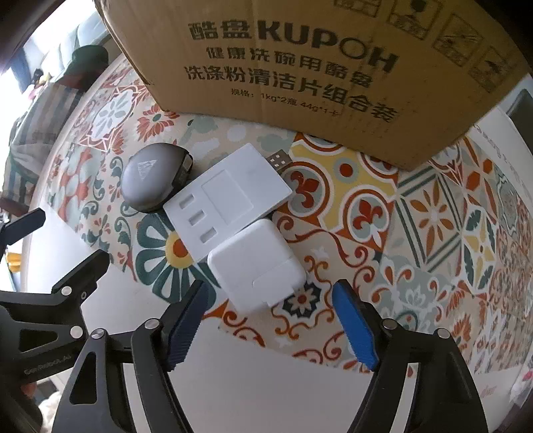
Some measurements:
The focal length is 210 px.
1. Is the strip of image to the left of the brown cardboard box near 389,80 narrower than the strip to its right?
no
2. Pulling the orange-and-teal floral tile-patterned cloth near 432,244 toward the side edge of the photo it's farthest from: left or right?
left
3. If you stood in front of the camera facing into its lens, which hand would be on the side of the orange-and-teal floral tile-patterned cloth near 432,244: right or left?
left
